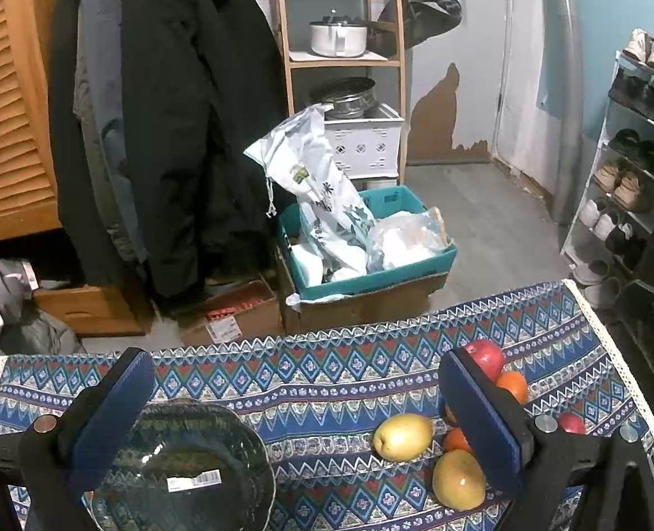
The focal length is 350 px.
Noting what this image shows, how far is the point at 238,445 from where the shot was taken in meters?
0.38

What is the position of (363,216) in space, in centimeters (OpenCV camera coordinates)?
(8.6, -11.3, 78.8)

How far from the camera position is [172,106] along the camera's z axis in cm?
49.6

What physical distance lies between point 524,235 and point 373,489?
4.463 ft

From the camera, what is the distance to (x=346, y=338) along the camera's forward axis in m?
0.52

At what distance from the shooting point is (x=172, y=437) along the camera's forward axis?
0.40 m

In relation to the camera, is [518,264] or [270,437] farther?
[518,264]

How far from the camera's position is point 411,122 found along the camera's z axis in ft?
5.44

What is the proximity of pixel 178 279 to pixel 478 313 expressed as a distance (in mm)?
574

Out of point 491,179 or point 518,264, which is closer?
point 518,264

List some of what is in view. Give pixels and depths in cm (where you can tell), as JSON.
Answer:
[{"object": "dark green glass bowl", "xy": [183, 486]}, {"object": "blue patterned tablecloth", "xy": [325, 377], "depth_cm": 47.6}]

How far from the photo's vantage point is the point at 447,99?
1606 millimetres

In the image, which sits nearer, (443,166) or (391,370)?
(391,370)

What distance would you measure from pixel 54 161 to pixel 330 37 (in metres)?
0.69

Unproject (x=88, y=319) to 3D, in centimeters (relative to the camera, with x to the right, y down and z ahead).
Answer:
(-70.6, 17.3, 84.6)

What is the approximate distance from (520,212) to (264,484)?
1.62 meters

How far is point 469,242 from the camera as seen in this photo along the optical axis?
1329mm

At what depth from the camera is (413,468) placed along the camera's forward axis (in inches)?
15.04
